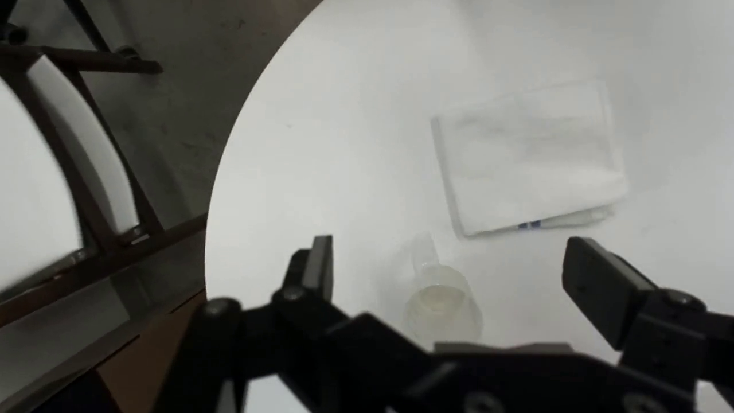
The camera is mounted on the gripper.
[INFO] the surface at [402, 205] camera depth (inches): 20.1
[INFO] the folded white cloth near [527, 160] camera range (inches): 18.1
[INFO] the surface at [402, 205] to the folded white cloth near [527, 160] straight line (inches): 5.9
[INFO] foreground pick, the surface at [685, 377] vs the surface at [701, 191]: surface at [685, 377]
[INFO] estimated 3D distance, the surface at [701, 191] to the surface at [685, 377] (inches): 18.5
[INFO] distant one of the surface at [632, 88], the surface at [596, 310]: surface at [632, 88]
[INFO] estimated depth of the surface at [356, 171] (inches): 20.3
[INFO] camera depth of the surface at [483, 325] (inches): 20.4
